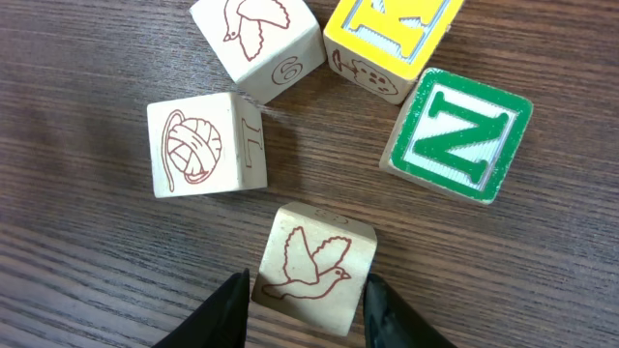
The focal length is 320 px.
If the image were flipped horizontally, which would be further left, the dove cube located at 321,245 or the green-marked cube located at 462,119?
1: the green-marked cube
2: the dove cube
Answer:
1
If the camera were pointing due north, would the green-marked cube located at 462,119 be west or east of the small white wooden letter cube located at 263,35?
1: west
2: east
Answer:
2
